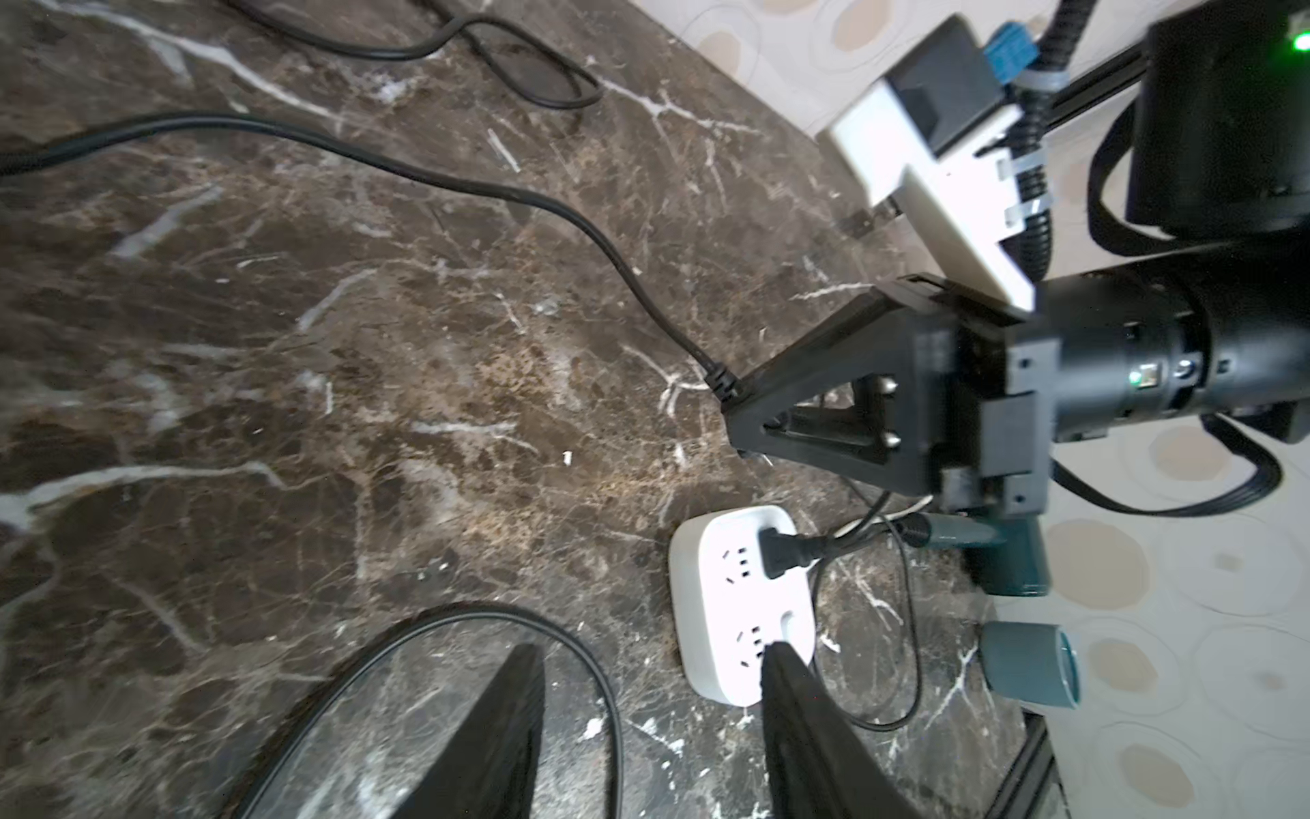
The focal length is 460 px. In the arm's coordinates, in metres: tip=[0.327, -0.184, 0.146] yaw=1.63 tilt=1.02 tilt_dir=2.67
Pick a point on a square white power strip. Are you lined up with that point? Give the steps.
Square white power strip: pixel (739, 609)
Spot straight below the gripper: (447, 631)
Error right in the picture ≈ 0.150 m
Error up in the picture ≈ 0.005 m
Picture right, in the arm's axes = (cos(yaw), sin(yaw)) = (cos(1.63), sin(1.63)) = (-0.059, 0.998)
Picture up, in the arm's axes = (-sin(yaw), cos(yaw)) = (-0.998, -0.059)
Move = error right × picture right + error up × picture up = 0.150 × (-0.059, 0.998) + 0.005 × (-0.998, -0.059) = (-0.014, 0.149) m
Goal = tip + move = (0.327, -0.184) + (-0.014, 0.149) = (0.313, -0.035) m
Length of the move = √((-0.014)² + 0.149²) = 0.150 m
Lined up (within 0.02 m)? 0.150 ≥ 0.02, so no
